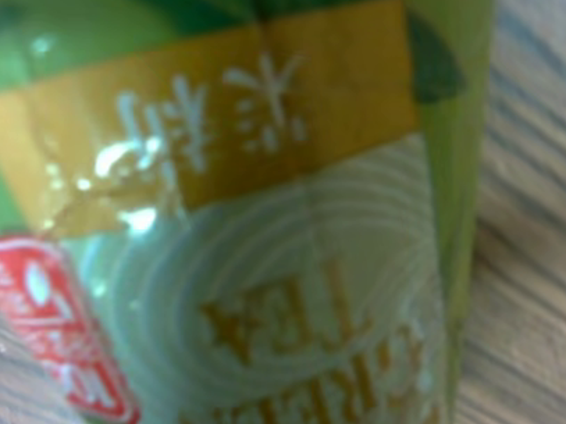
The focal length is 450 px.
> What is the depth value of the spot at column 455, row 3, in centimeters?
The depth is 7.1 cm.
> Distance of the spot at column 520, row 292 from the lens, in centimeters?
Somewhere near 9.7 cm.
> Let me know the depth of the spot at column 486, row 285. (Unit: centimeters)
I'd estimate 9.8 cm.
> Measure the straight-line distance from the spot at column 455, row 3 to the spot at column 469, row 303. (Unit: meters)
I'd say 0.064 m.
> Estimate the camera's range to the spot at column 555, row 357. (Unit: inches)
The spot at column 555, row 357 sits about 4.1 in away.
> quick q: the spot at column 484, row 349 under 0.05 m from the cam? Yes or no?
No.
